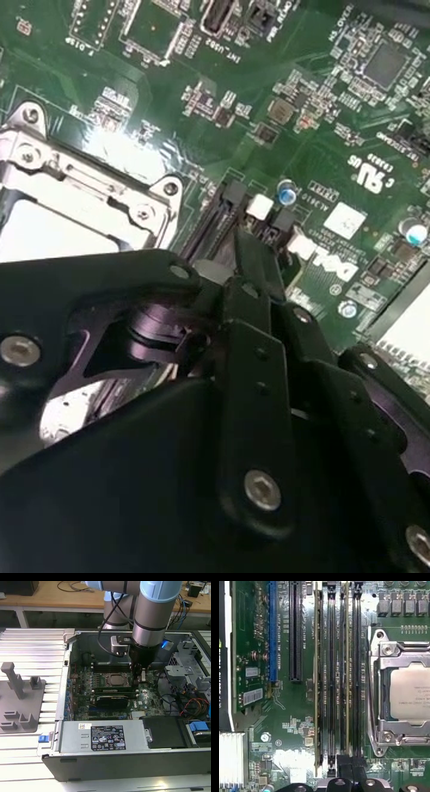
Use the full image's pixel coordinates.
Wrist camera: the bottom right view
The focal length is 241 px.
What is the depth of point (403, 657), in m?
0.19
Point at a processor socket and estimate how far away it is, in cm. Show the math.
Pixel: (414, 692)
Opposite edges: (415, 641), (415, 745)
Size in the image = 745 - 641 = 104 px
Actual size ≈ 8.3 cm
Distance from the camera = focal length * actual size / size in the image = 241 * 8.3 / 104 = 19.2 cm
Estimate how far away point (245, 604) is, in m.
0.14
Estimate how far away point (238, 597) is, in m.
0.13
